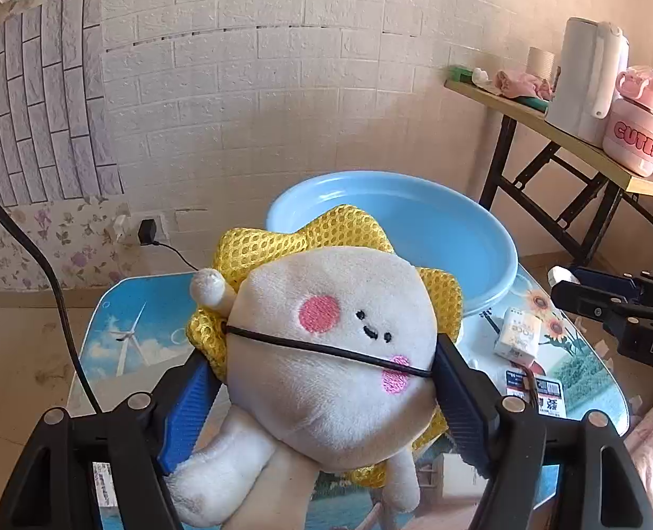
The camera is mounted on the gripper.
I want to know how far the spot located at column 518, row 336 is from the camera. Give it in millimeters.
293 millimeters
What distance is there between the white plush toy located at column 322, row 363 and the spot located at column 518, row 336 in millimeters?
293 millimeters
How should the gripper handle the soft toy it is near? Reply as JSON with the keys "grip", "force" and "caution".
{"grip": "close the jaws on both sides of the soft body", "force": "gentle but firm enough to stop it slipping", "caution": "avoid snagging the dark cord stretched across its face"}
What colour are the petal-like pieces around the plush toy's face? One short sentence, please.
They are yellow.
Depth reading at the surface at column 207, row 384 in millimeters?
93 millimeters
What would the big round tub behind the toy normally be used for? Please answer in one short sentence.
It is normally used for holding water to wash things.
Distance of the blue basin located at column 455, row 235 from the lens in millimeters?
378 millimeters
